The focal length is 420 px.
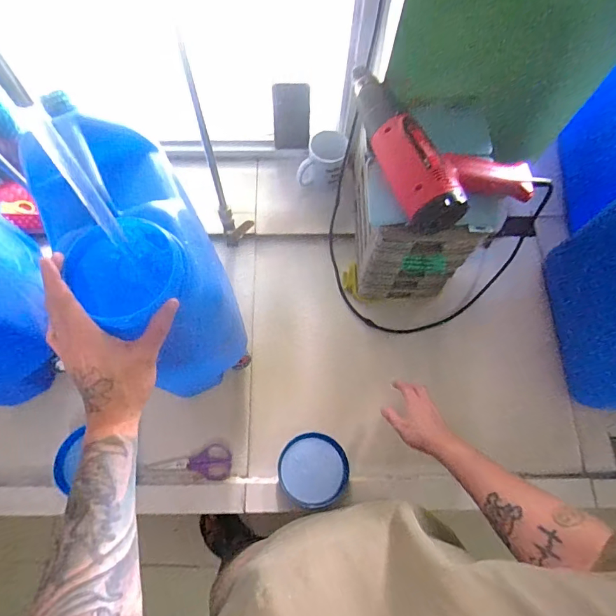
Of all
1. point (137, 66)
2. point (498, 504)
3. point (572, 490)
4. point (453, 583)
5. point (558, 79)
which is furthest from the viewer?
point (137, 66)

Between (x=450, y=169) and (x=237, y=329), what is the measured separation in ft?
1.378

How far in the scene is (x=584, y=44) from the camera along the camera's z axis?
62.4cm

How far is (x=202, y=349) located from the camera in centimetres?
70.9

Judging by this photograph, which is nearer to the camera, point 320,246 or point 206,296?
point 206,296

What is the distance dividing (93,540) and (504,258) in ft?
2.704

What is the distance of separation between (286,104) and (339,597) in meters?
0.815

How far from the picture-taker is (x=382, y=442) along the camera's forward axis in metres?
0.762

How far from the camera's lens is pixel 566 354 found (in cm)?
94.9

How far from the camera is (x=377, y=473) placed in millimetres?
750

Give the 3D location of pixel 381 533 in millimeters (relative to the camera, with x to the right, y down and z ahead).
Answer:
(72, 221, 413)

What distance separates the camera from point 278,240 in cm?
87.3

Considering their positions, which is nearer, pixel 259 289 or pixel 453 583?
pixel 453 583

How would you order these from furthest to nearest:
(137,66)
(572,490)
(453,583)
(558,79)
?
(137,66) → (572,490) → (558,79) → (453,583)

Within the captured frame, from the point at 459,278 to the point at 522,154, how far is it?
25.4cm

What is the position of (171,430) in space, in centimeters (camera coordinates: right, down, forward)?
(-24.7, 22.1, 76.1)

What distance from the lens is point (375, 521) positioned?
0.453 m

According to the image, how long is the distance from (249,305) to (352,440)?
12.90 inches

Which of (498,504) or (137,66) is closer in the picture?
(498,504)

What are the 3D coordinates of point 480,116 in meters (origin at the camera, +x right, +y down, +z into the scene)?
(0.263, -0.293, 0.642)

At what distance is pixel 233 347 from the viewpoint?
73.6 centimetres

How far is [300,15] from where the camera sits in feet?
2.602

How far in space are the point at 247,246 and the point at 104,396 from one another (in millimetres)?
538
